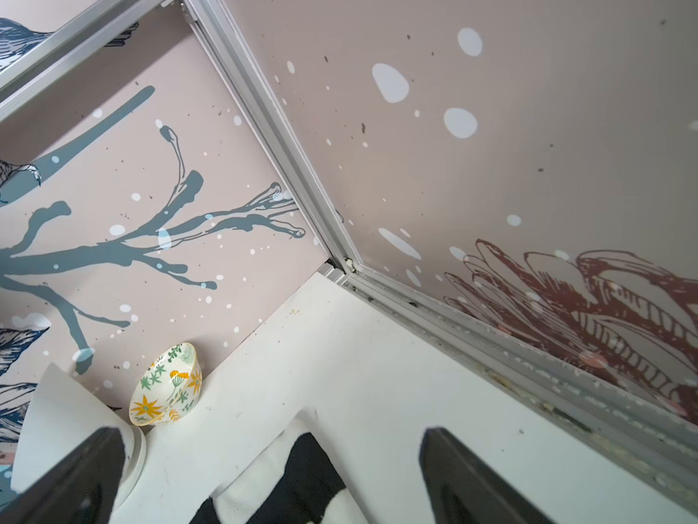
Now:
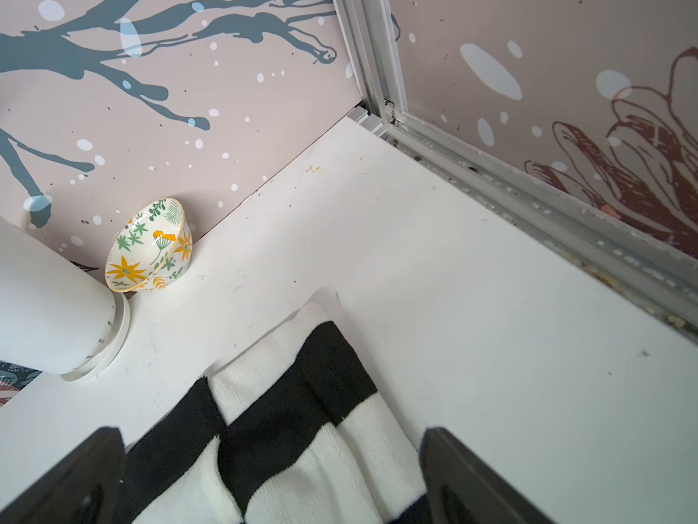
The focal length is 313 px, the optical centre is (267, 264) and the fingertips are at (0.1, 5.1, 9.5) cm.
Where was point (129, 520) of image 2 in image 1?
out of view
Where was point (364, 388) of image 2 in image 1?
[334, 486]
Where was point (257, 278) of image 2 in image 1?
[254, 403]
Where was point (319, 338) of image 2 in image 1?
[300, 448]
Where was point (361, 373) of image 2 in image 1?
[332, 473]
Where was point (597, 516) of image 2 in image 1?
out of view
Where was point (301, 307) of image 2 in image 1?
[288, 425]
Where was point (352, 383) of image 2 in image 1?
[325, 483]
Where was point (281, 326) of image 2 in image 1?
[273, 443]
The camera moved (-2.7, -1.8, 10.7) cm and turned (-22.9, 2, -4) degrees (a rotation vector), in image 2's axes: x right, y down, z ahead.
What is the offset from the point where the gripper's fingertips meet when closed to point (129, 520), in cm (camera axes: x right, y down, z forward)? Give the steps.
Same point in image 1: out of view, so can't triangulate
Estimated depth ≈ 26.8 cm
Right of the camera ≈ -11.9 cm
Down from the camera ≈ 20.5 cm
Offset = (right, down, depth) - fingertips = (-11.9, 20.5, 26.8) - (0.1, 5.1, 9.5) = (-12.0, 15.4, 17.3) cm
Between the fingers? no
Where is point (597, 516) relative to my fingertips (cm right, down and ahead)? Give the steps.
Same point in image 1: out of view, so can't triangulate
Estimated depth ≈ 15.7 cm
Right of the camera ≈ 16.7 cm
Down from the camera ≈ 11.9 cm
Offset = (right, down, depth) - fingertips = (16.7, 11.9, 15.7) - (0.1, 5.1, 9.5) = (16.6, 6.8, 6.2) cm
Between the fingers? no
